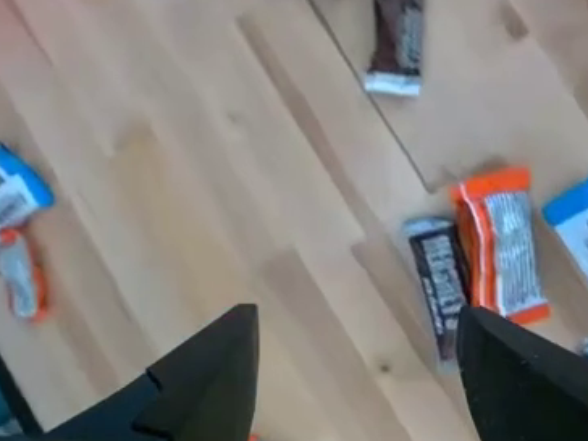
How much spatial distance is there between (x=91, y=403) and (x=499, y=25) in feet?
1.251

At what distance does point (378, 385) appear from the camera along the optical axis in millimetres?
315

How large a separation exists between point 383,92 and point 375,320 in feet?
0.435

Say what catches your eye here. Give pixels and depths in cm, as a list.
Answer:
- candy (503, 257): 26.7 cm

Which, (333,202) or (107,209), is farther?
(107,209)

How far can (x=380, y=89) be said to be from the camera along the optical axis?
28.9cm

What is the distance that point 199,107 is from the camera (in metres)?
0.344

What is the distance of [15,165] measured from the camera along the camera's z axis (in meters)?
0.398

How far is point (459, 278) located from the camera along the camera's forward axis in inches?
11.10

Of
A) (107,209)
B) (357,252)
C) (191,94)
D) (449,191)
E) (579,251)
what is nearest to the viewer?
(579,251)

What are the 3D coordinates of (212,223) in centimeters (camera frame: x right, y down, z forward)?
(-5.3, 0.2, 34.9)

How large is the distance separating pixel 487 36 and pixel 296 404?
24.7 cm

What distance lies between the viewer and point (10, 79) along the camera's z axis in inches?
15.84

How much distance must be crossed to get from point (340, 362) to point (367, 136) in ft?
0.456

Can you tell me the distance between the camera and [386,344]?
0.311 metres

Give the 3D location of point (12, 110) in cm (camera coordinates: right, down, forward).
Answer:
(-20.9, -8.1, 40.5)

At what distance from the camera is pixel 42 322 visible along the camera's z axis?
415mm

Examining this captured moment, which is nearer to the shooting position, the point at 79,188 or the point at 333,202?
the point at 333,202
